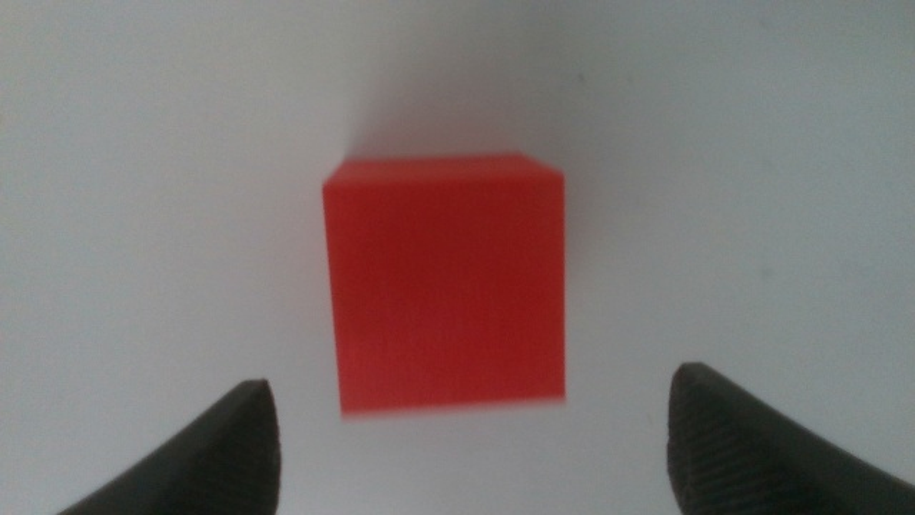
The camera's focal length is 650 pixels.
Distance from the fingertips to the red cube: 2.9 centimetres.
